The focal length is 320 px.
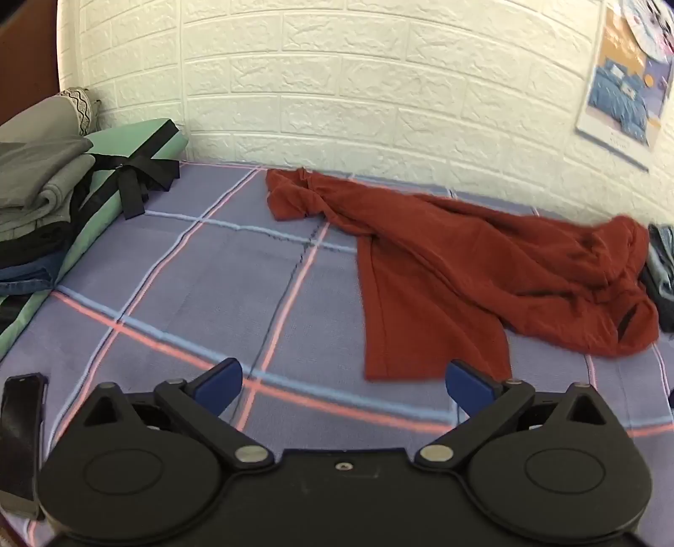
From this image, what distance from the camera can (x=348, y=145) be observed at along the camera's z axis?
474 millimetres

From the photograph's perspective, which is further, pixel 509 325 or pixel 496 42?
pixel 496 42

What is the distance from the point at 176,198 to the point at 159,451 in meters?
0.410

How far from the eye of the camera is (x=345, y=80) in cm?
39.9

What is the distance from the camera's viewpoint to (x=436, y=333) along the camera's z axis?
254 millimetres

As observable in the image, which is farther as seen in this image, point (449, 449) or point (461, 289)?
point (461, 289)

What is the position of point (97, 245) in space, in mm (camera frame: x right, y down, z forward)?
(-308, -53, 301)

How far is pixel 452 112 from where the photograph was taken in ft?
1.320

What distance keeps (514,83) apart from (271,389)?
49.9 centimetres

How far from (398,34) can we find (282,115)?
22.8 cm

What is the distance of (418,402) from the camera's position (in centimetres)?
21.2

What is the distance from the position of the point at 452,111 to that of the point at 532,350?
14.05 inches

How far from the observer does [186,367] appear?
0.703ft

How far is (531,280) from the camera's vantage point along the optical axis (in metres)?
0.300

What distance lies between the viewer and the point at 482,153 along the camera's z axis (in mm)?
435

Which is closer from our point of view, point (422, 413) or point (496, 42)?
point (422, 413)

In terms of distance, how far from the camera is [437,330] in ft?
0.838

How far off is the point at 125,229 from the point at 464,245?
41.3 centimetres

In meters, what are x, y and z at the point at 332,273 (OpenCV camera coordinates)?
(-0.011, -0.013, 0.297)

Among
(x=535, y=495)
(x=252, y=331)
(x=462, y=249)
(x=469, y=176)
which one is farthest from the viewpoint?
(x=469, y=176)

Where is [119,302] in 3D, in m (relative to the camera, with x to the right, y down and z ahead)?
(-0.217, 0.014, 0.247)

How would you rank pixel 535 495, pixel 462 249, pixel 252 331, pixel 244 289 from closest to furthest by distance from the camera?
pixel 535 495 → pixel 252 331 → pixel 244 289 → pixel 462 249

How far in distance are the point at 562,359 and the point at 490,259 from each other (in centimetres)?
13.3
